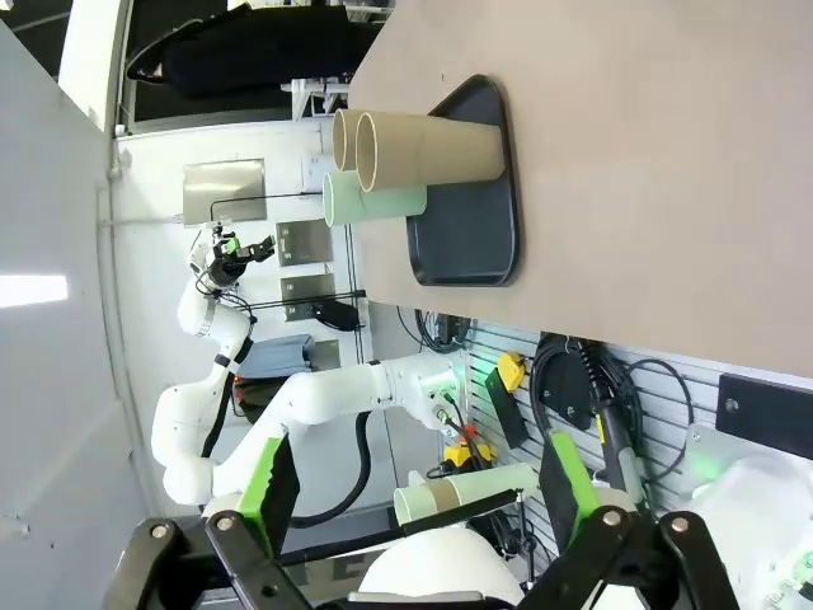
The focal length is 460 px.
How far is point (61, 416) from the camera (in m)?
2.334
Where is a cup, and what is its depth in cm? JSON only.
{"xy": [402, 149], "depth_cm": 44.3}
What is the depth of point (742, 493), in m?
0.336
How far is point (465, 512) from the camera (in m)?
0.663
